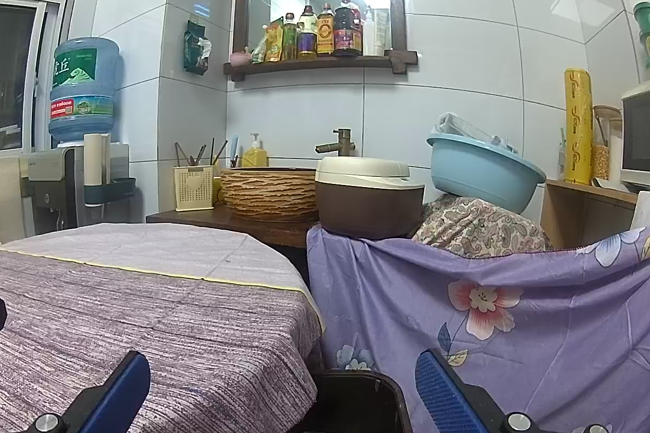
Question: Give the pixel coordinates of a purple flowered cloth. Answer "can't see it" if you can't see it.
Answer: [552, 341]

Question: Where in the image do you see the woven basin, and how far from the camera (in millimeters)? Answer "can't see it" if you can't see it.
Answer: [271, 193], 866 mm

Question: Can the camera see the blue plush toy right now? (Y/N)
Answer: N.

Question: Give the pixel coordinates of the blue tub. Answer "can't see it" if you can't see it.
Answer: [485, 174]

